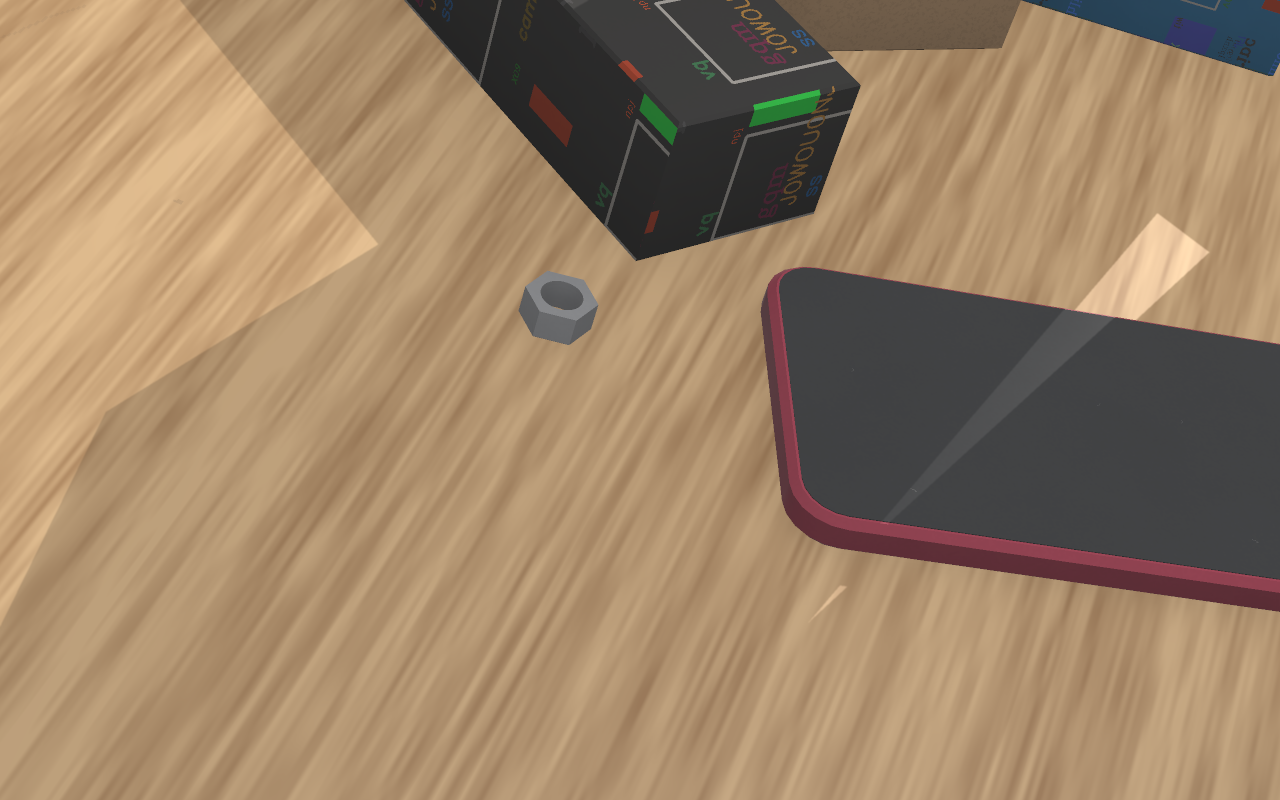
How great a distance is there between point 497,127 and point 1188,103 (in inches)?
7.07

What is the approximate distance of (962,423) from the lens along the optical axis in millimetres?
520

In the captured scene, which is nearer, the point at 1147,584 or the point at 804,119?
the point at 1147,584

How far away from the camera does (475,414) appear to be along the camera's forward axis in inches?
19.69

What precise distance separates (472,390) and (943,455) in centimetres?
9.1

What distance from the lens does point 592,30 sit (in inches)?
21.17

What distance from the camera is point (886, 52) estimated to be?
62.6cm

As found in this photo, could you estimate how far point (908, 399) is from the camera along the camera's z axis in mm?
521

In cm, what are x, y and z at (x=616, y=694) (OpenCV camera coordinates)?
(-0.4, 5.1, 45.7)

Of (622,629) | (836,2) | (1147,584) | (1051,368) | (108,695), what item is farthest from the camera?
(836,2)

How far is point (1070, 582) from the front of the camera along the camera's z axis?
19.93 inches

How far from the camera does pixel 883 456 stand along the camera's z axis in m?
0.51

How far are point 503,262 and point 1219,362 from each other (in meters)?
0.15

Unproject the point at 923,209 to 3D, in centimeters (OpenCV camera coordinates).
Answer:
(6.2, -4.2, 58.3)

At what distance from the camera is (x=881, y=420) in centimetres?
51.5

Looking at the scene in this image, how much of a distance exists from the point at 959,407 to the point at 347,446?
12.2 centimetres

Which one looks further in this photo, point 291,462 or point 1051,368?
point 1051,368
